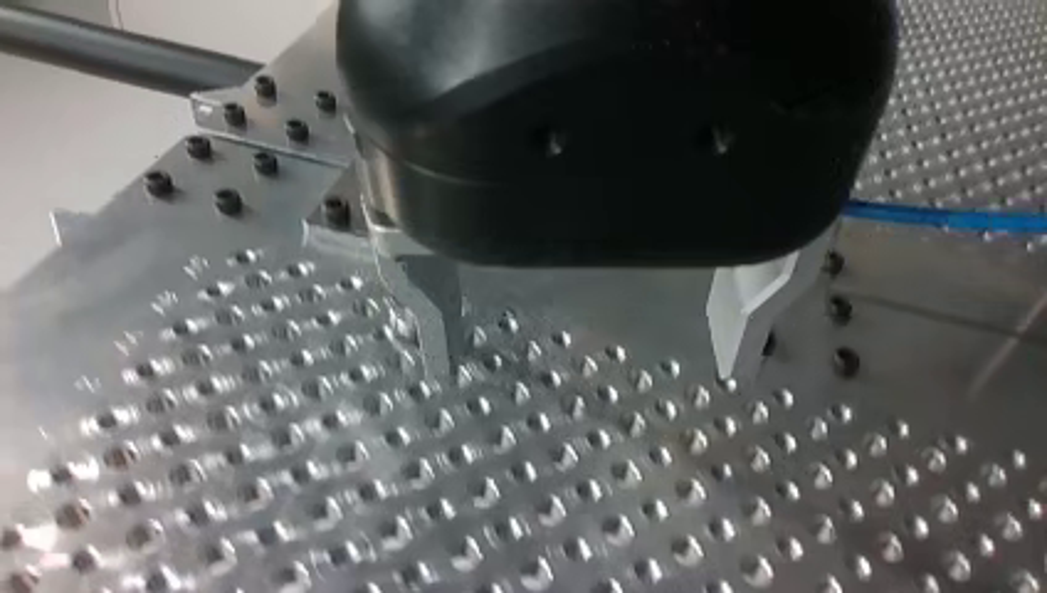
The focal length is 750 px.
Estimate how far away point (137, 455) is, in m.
0.218
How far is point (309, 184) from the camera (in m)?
0.321
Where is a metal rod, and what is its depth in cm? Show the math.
Location: (164, 67)
Edge pixels: (121, 80), (131, 36)
Size in pixels = √((131 - 121)² + (80 - 36)²) = 45 px
True size ≈ 2.6 cm
Depth = focal length · true size / size in pixels = 750 · 2.6 / 45 = 43.3 cm
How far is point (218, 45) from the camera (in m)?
1.658
